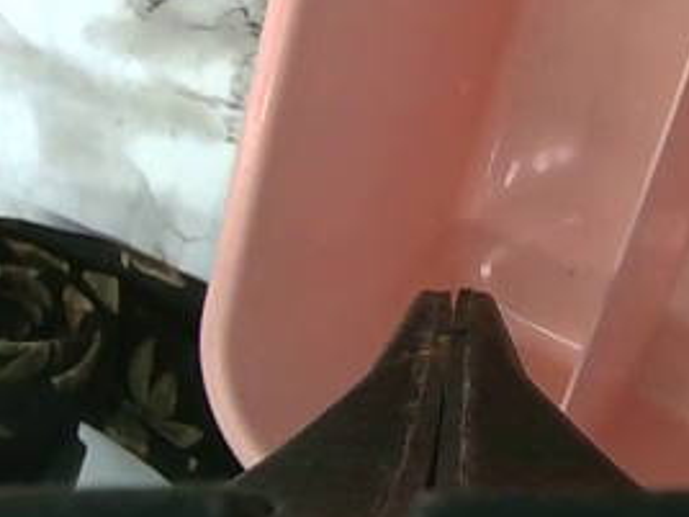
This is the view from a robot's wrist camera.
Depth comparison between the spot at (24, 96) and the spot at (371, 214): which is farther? The spot at (24, 96).
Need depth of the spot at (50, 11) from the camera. Approximately 31.3 centimeters.
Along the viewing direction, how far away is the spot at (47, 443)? Approximately 28.6 centimeters.
